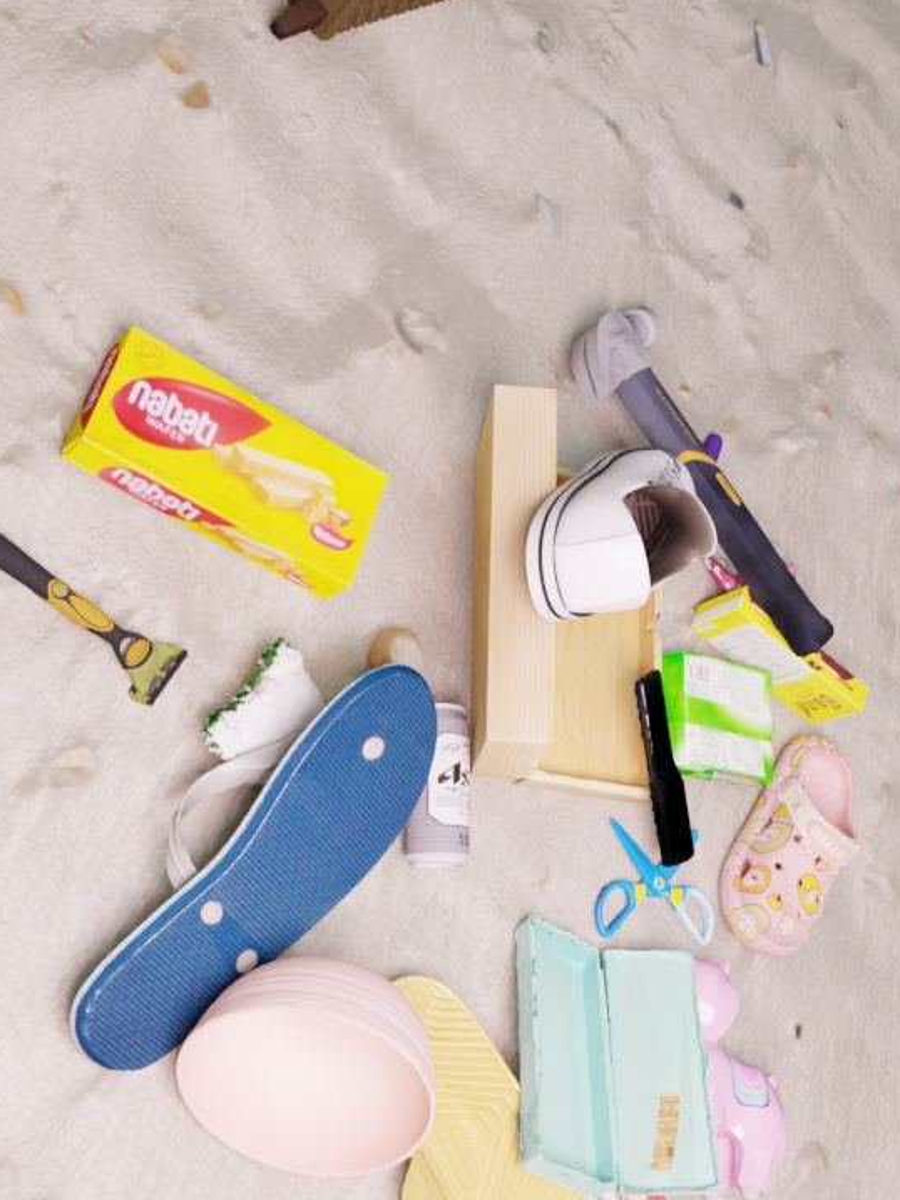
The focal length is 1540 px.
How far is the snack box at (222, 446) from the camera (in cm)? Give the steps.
Opposite edges: (90, 386), (367, 543)
Physical span across the line of sight ≈ 20.9 cm
Span in the image = √((367 − 90)² + (543 − 386)²) = 318 px
Distance = focal length × physical span ÷ span in the image = 1540 × 20.9 ÷ 318 = 101.2 cm
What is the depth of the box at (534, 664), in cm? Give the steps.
Opposite edges: (555, 390), (550, 789)
Physical span across the line of sight ≈ 28.8 cm
Span in the image = √((555 − 550)² + (789 − 390)²) = 399 px
Distance = focal length × physical span ÷ span in the image = 1540 × 28.8 ÷ 399 = 111.2 cm
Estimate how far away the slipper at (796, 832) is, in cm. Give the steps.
Opposite edges: (843, 756), (743, 943)
Physical span across the line of sight ≈ 16.7 cm
Span in the image = √((843 − 743)² + (943 − 756)²) = 212 px
Distance = focal length × physical span ÷ span in the image = 1540 × 16.7 ÷ 212 = 121.3 cm
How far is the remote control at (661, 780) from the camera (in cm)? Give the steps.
Opposite edges: (645, 673), (680, 864)
Physical span across the line of sight ≈ 14.2 cm
Span in the image = √((680 − 645)² + (864 − 673)²) = 194 px
Distance = focal length × physical span ÷ span in the image = 1540 × 14.2 ÷ 194 = 112.7 cm
